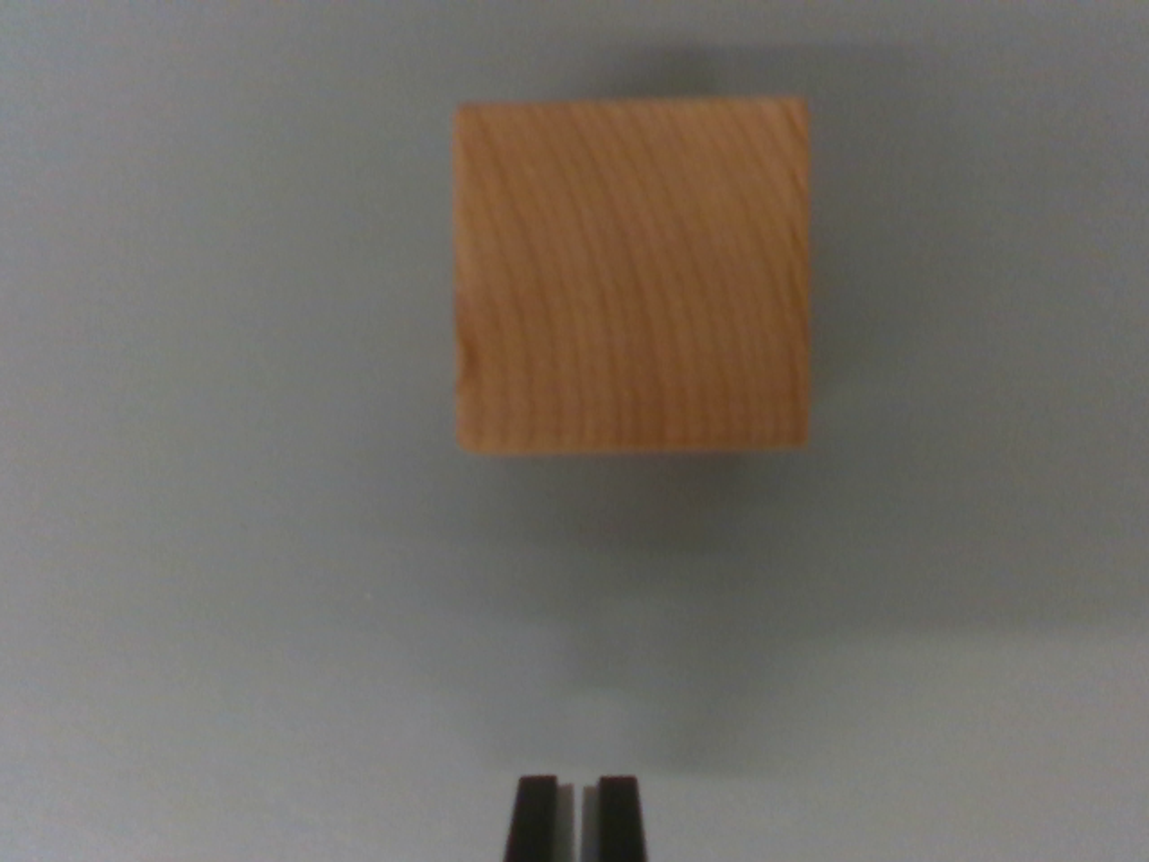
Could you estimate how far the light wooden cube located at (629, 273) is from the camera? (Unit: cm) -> Approximately 13.4 centimetres
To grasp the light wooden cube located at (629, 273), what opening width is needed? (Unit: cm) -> Approximately 4.3 centimetres
